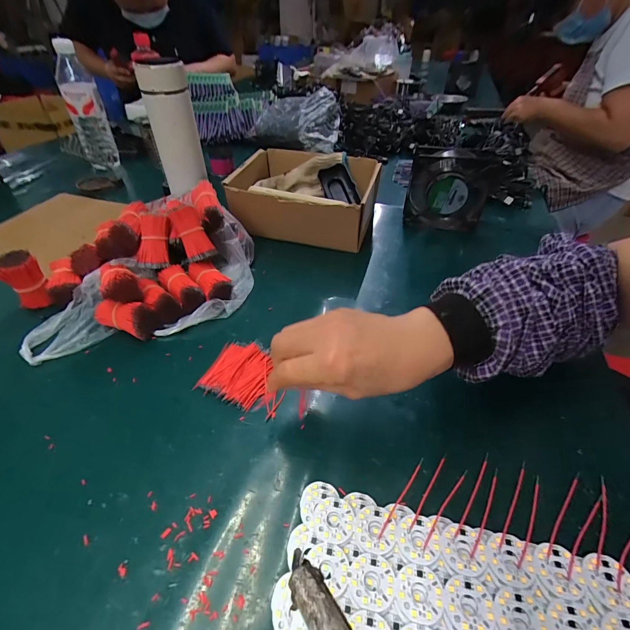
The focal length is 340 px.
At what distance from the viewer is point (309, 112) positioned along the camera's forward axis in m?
0.839

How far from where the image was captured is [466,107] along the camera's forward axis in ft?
3.792

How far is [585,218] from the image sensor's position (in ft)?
3.097

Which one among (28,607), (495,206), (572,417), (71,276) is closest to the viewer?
(28,607)

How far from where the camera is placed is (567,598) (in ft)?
0.712

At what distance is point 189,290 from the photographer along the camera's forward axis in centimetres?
40.3

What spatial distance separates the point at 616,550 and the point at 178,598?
0.303m

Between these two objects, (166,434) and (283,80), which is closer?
(166,434)

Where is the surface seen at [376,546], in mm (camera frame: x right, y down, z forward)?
(44, 165, 239)

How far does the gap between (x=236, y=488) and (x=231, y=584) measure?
0.205ft

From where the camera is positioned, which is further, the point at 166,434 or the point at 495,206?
the point at 495,206

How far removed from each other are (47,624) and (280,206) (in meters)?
0.465

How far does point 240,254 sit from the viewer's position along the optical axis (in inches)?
18.66

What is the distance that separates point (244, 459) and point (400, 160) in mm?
736

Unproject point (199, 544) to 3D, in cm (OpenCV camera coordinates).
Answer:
(-8.4, 16.8, 24.5)

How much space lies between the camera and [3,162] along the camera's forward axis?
0.772 meters

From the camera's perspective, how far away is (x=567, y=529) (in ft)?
0.812

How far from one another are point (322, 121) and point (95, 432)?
82.8 cm

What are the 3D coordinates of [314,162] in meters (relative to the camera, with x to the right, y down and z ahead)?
(-0.001, -0.261, 0.573)

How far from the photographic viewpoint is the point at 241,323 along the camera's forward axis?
0.414 m

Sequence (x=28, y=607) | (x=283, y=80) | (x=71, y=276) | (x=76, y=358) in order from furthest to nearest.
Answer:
(x=283, y=80) > (x=71, y=276) > (x=76, y=358) > (x=28, y=607)

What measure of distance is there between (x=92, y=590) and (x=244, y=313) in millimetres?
279

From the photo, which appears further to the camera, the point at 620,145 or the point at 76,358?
the point at 620,145
